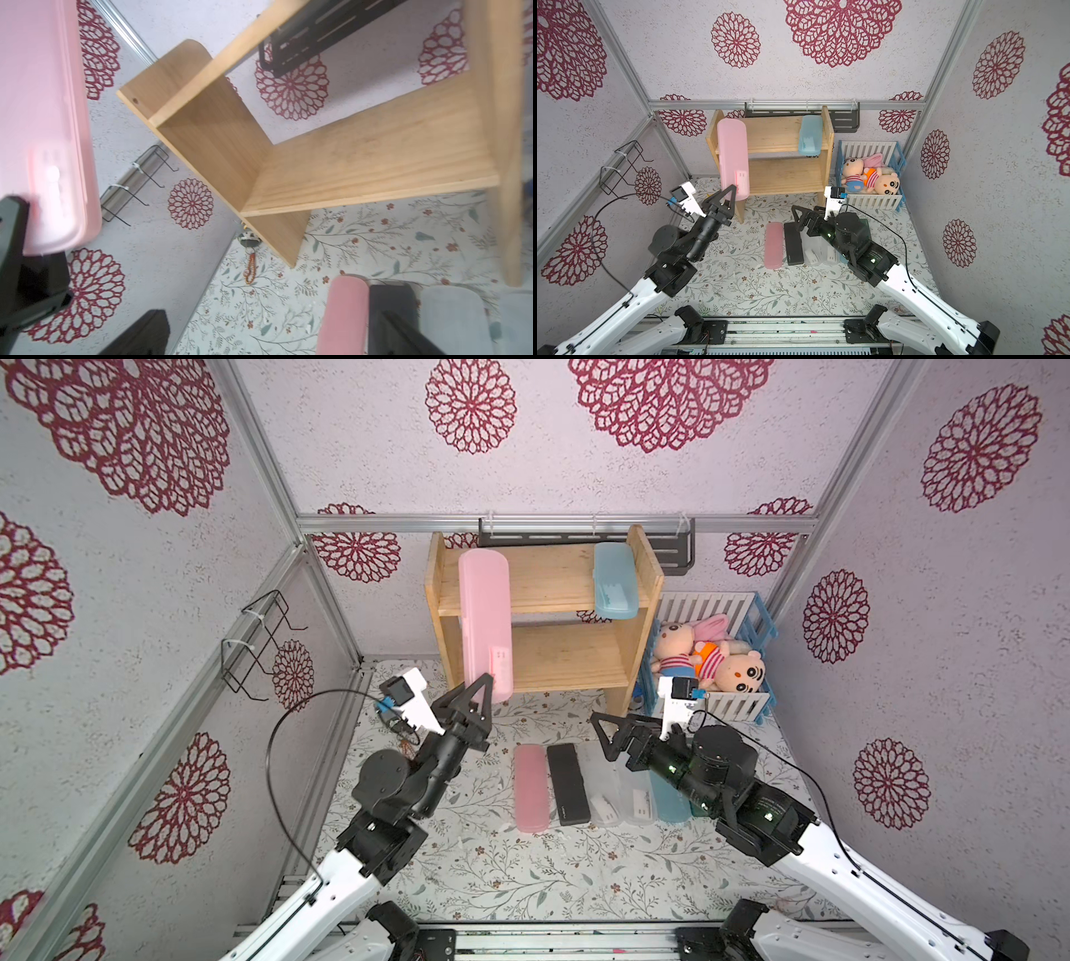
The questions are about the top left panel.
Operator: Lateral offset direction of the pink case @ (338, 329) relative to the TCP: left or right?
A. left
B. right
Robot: B
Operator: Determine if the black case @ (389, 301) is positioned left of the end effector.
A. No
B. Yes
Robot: A
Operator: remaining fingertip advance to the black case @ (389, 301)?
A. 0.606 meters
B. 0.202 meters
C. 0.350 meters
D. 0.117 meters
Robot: B
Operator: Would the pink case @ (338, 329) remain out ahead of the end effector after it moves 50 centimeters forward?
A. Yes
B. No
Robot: B
